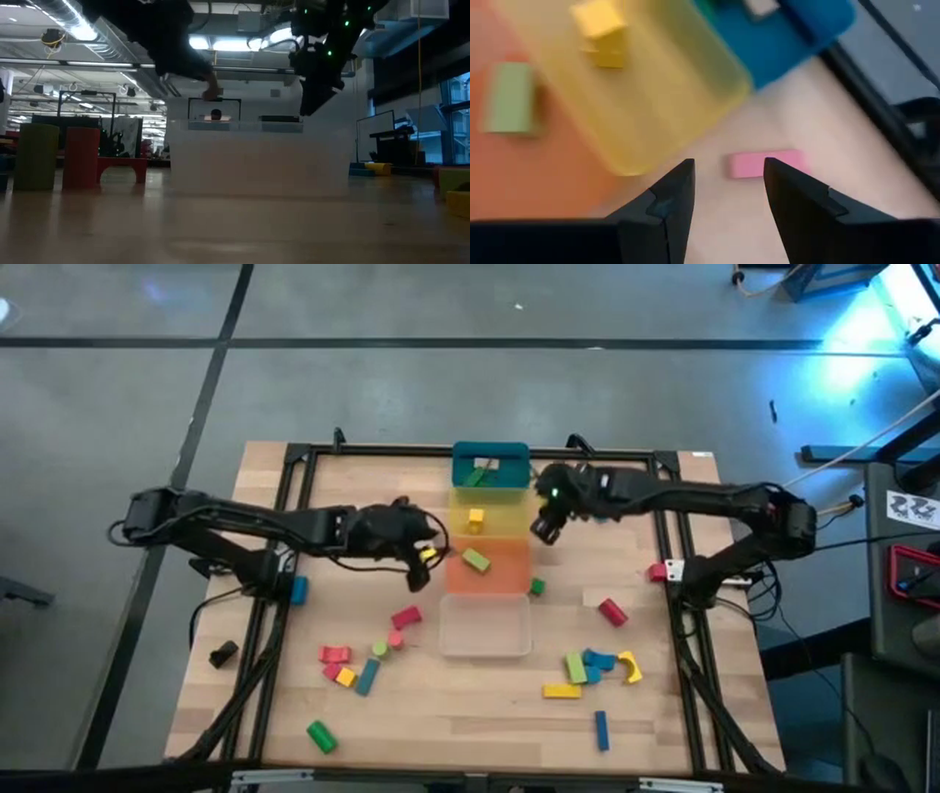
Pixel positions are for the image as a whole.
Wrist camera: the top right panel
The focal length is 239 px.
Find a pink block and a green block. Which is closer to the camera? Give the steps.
Pink block: at (747, 165), depth ~ 23.4 cm
Green block: at (510, 97), depth ~ 19.4 cm
Compare the depths: 19.4 < 23.4
Closer: green block
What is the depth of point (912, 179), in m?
0.272
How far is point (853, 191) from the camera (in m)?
0.259
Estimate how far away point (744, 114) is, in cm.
25.6
